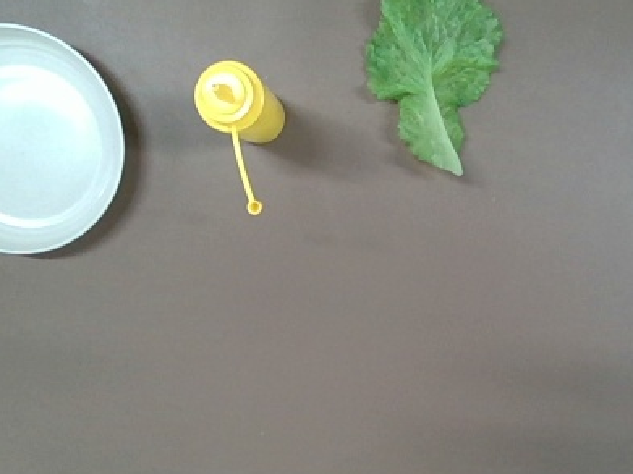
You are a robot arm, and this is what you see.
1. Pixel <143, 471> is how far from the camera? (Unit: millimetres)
It's 624 mm away.
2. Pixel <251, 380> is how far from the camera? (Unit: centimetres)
60.6 cm, roughly.
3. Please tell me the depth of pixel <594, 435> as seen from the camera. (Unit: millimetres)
That's 583 mm.
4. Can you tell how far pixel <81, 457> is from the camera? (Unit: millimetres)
Estimated at 627 mm.
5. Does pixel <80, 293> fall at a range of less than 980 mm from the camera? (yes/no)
Yes
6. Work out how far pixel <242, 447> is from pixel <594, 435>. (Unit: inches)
That's roughly 13.7 in.
